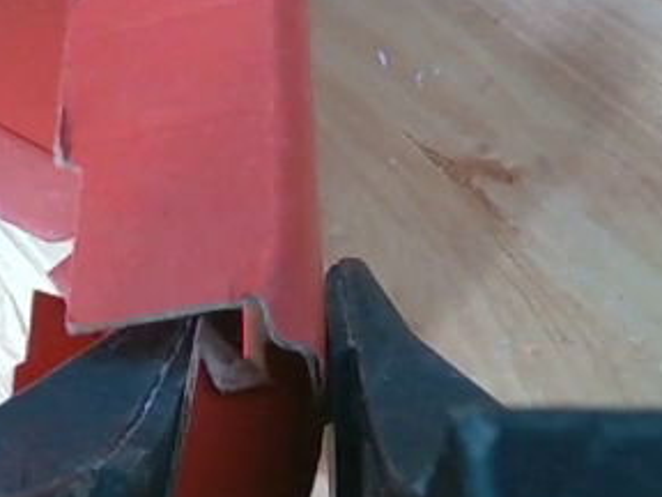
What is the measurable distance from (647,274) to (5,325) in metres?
0.176

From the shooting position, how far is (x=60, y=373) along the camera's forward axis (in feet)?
0.316

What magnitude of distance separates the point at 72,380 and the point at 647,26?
16.6cm

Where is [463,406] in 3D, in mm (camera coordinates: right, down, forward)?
(12, 14, 89)

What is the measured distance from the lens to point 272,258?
101 millimetres

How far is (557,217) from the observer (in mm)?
225

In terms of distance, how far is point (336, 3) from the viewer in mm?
242

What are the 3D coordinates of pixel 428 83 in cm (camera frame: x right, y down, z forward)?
(2.3, -4.0, 23.5)

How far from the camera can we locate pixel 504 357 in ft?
0.760

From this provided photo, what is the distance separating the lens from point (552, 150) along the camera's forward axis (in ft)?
0.738

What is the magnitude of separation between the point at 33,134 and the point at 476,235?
0.345ft

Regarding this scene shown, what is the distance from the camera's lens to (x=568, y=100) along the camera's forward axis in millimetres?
223

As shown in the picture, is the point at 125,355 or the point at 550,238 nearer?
the point at 125,355

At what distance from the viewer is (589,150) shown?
0.222 meters

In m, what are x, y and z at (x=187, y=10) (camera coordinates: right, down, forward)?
(-0.017, -0.028, 0.114)

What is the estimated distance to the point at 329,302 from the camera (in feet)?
0.392

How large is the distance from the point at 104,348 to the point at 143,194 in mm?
17

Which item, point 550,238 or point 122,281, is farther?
point 550,238
